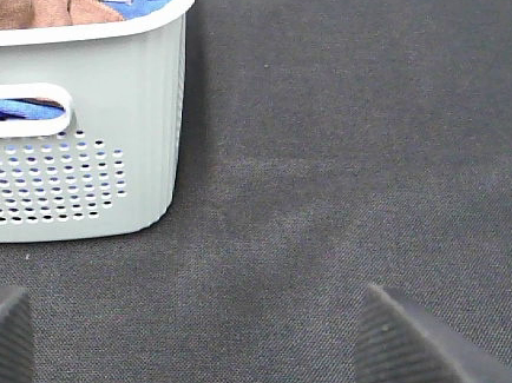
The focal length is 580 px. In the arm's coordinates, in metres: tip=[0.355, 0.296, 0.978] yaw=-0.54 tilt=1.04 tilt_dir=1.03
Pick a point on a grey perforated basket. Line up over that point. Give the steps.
Grey perforated basket: pixel (23, 167)
Going straight down, the gripper lands: below the image
Error right in the image ~ -0.101 m
Error up in the image ~ 0.175 m
Image right, in the arm's axes = (cos(yaw), sin(yaw)) = (cos(-0.54), sin(-0.54)) = (0.858, -0.514)
Image up, in the arm's axes = (-sin(yaw), cos(yaw)) = (0.514, 0.858)
Move = error right * image right + error up * image up = -0.101 * (0.858, -0.514) + 0.175 * (0.514, 0.858) = (0.003, 0.202) m
New position = tip + move = (0.355, 0.296) + (0.003, 0.202) = (0.358, 0.498) m
Distance to move = sqrt(0.003**2 + 0.202**2) = 0.202 m
Already lined up (within 0.02 m)? 0.202 >= 0.02, so no
